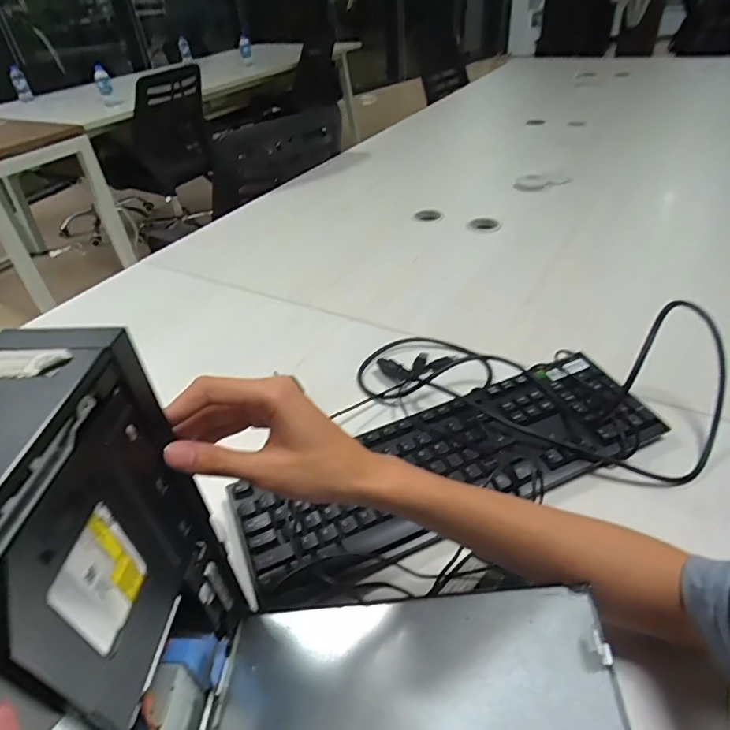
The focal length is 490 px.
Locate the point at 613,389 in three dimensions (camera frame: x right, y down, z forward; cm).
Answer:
(27.9, 2.8, 55.0)

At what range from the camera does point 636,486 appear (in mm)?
488

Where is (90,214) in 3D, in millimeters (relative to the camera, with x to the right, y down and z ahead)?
(-1307, -718, 2332)

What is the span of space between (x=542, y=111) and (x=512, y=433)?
3.988ft

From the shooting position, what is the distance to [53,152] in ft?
5.62

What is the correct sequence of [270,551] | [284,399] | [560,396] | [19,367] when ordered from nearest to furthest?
1. [19,367]
2. [284,399]
3. [270,551]
4. [560,396]

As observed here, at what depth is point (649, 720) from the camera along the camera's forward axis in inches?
13.36

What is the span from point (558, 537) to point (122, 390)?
0.942 ft

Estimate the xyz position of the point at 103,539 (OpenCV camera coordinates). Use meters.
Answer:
(-0.124, 0.083, 0.232)

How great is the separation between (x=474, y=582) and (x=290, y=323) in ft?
1.65

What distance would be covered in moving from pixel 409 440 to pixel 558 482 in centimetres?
15.1

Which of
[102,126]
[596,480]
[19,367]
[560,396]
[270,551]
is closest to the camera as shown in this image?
[19,367]

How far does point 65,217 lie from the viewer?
92.07 inches

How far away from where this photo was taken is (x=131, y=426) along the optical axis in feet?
0.83

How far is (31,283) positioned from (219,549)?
5.949 ft

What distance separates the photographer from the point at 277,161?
4.141 feet

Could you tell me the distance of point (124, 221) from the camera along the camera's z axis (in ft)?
6.43

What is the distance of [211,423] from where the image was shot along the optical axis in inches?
12.52

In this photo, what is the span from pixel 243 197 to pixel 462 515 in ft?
3.41

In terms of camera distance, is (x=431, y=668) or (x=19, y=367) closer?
(x=19, y=367)

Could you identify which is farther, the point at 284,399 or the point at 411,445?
the point at 411,445

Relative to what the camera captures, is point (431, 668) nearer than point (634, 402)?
Yes

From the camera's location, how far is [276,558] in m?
0.42
